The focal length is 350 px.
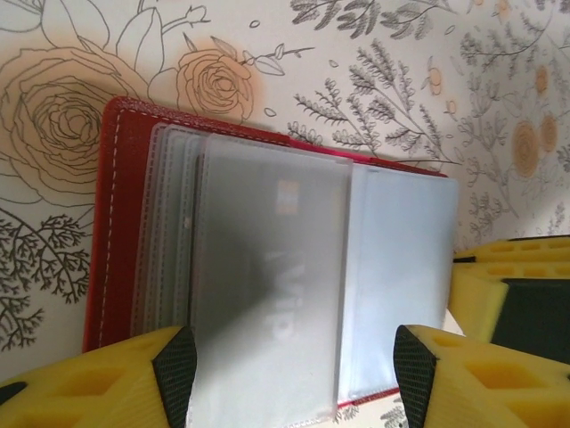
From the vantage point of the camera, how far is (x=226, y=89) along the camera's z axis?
0.372 feet

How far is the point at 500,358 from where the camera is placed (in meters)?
0.07

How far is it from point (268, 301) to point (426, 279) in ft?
0.27

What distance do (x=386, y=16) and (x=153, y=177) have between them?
128 mm

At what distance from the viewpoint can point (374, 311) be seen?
0.14 meters

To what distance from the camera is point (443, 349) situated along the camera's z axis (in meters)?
0.07

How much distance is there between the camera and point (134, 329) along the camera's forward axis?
93 millimetres

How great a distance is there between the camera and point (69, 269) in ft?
0.30

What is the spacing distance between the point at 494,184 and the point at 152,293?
206mm

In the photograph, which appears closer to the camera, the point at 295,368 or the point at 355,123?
the point at 295,368

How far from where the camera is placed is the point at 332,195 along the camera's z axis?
0.408 ft

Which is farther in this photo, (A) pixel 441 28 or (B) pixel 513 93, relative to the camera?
(B) pixel 513 93

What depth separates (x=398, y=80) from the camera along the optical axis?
16.0cm

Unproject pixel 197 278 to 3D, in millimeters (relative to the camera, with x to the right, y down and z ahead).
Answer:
(-26, 18, 99)

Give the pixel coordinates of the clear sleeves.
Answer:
(170, 232)

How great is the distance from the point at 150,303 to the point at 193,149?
4.4cm

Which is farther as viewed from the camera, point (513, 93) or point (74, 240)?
point (513, 93)

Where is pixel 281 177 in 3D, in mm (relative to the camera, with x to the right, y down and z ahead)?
(-2, -12, 112)
